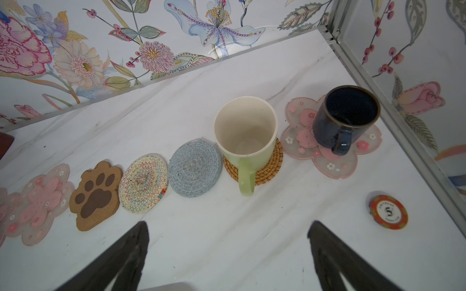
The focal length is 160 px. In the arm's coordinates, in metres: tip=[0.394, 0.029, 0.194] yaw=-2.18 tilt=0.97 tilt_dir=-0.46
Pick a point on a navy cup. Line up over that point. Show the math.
Navy cup: at (348, 112)
Spot straight below the gripper: (250, 230)
Error right in the picture ≈ 0.163 m
Error up in the picture ≈ 0.145 m
Picture right, in the arm's axes = (cos(yaw), sin(yaw)) = (cos(-2.18), sin(-2.18)) = (-0.572, -0.820)
Picture up, in the arm's axes = (-sin(yaw), cos(yaw)) = (0.820, -0.572)
Move = error right × picture right + error up × picture up = 0.163 × (-0.572, -0.820) + 0.145 × (0.820, -0.572) = (0.026, -0.217) m
Goal = tip + move = (0.394, 0.029) + (0.026, -0.217) = (0.420, -0.188) m
Distance to move = √(0.026² + (-0.217)²) = 0.219 m
Lined up before the move (within 0.02 m)? 0.219 ≥ 0.02, so no
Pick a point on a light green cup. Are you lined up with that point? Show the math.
Light green cup: at (246, 121)
Spot straight below the gripper: (250, 230)
Error right in the picture ≈ 0.010 m, after correcting for the viewing angle (in raw pixels, the point is left of the landing spot)
Error up in the picture ≈ 0.139 m
Picture right, in the arm's axes = (cos(yaw), sin(yaw)) = (cos(-2.18), sin(-2.18)) = (-0.572, -0.820)
Picture up, in the arm's axes = (-sin(yaw), cos(yaw)) = (0.820, -0.572)
Move = error right × picture right + error up × picture up = 0.010 × (-0.572, -0.820) + 0.139 × (0.820, -0.572) = (0.108, -0.088) m
Goal = tip + move = (0.394, 0.029) + (0.108, -0.088) = (0.502, -0.059) m
Distance to move = √(0.108² + (-0.088)²) = 0.139 m
Lined up (within 0.02 m)? 0.139 ≥ 0.02, so no
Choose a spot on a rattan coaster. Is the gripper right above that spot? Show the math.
Rattan coaster: at (264, 175)
Spot straight below the gripper: (250, 230)
Error right in the picture ≈ 0.029 m
Error up in the picture ≈ 0.077 m
Picture right, in the arm's axes = (cos(yaw), sin(yaw)) = (cos(-2.18), sin(-2.18)) = (-0.572, -0.820)
Picture up, in the arm's axes = (-sin(yaw), cos(yaw)) = (0.820, -0.572)
Move = error right × picture right + error up × picture up = 0.029 × (-0.572, -0.820) + 0.077 × (0.820, -0.572) = (0.047, -0.068) m
Goal = tip + move = (0.394, 0.029) + (0.047, -0.068) = (0.441, -0.039) m
Distance to move = √(0.047² + (-0.068)²) = 0.083 m
Lined up (within 0.02 m)? 0.083 ≥ 0.02, so no
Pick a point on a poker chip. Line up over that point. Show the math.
Poker chip: at (389, 212)
Spot straight below the gripper: (250, 230)
Error right in the picture ≈ 0.185 m
Error up in the picture ≈ 0.017 m
Picture right, in the arm's axes = (cos(yaw), sin(yaw)) = (cos(-2.18), sin(-2.18)) = (-0.572, -0.820)
Picture up, in the arm's axes = (-sin(yaw), cos(yaw)) = (0.820, -0.572)
Move = error right × picture right + error up × picture up = 0.185 × (-0.572, -0.820) + 0.017 × (0.820, -0.572) = (-0.092, -0.161) m
Goal = tip + move = (0.394, 0.029) + (-0.092, -0.161) = (0.302, -0.132) m
Distance to move = √((-0.092)² + (-0.161)²) = 0.185 m
Lined up before the move (within 0.02 m)? 0.185 ≥ 0.02, so no
